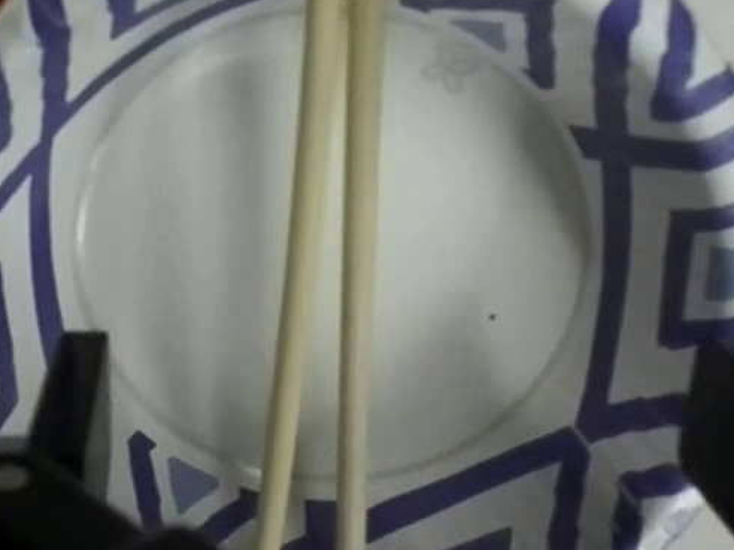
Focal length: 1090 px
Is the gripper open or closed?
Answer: Open
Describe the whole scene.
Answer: A pair of light wooden chopsticks lies across a round white plate with a purple-blue geometric pattern around its rim. The plate's centre is plain apart from a faint flower-shaped mark and a small dark speck. Dark gripper fingers show at the lower left and right edges of the view.
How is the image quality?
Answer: Dim and slightly blurry
Which object has the greater depth, pixel (181, 541) or the chopsticks at (361, 210)? Answer in a sentence.
Answer: Comparing how far pixel (181, 541) and the chopsticks at (361, 210) are from the camera, the farther is the chopsticks at (361, 210).
